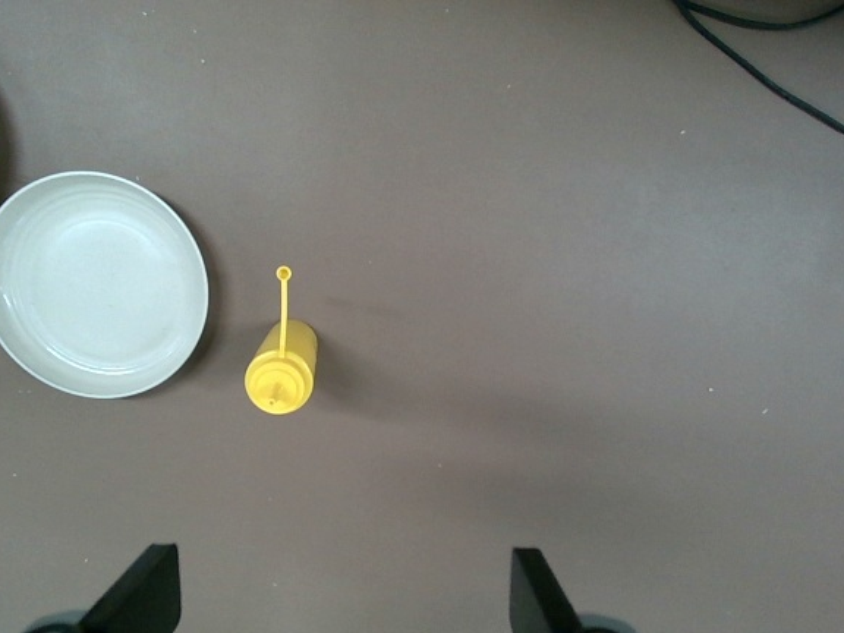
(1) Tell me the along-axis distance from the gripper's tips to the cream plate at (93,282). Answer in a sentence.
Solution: The cream plate is 36.1 cm ahead.
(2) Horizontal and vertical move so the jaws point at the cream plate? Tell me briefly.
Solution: About 25.3 cm left and 8.4 cm up.
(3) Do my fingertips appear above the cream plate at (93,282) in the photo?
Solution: No.
